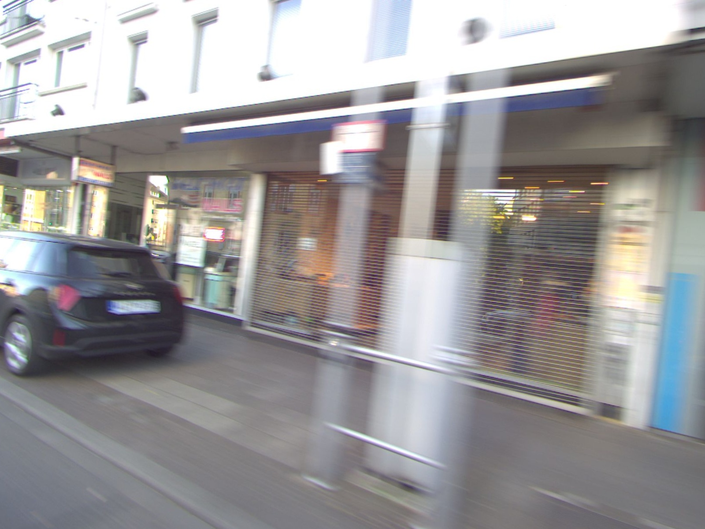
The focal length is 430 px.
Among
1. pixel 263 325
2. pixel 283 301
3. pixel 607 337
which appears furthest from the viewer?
pixel 283 301

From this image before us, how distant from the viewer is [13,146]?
10.8 metres

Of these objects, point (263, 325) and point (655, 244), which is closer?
point (655, 244)

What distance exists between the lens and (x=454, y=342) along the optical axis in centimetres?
305

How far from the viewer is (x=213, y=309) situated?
896cm

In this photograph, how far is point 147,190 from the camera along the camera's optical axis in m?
13.0

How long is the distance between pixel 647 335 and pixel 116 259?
606cm

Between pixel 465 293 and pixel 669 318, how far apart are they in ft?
12.0

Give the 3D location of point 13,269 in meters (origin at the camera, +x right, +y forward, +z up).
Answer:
(-3.83, 5.05, -0.05)

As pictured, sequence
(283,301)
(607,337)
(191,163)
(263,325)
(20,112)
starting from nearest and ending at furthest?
(607,337) < (263,325) < (283,301) < (191,163) < (20,112)

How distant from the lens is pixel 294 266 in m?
9.09

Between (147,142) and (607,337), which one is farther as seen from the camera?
(147,142)

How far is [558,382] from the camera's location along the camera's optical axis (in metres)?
5.71

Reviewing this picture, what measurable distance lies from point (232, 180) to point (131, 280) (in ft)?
14.2

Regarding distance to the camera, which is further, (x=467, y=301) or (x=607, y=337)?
(x=607, y=337)

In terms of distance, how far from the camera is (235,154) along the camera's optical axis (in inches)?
308

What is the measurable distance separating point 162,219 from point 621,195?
356 inches

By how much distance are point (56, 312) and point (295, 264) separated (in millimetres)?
3900

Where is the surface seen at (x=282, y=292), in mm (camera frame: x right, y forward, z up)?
(-1392, 8634, -542)

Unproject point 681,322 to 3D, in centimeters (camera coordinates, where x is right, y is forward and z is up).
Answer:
(362, 465, -61)

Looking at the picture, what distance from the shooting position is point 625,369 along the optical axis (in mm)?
4951

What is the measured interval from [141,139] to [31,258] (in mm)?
4653

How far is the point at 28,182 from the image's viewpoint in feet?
44.2
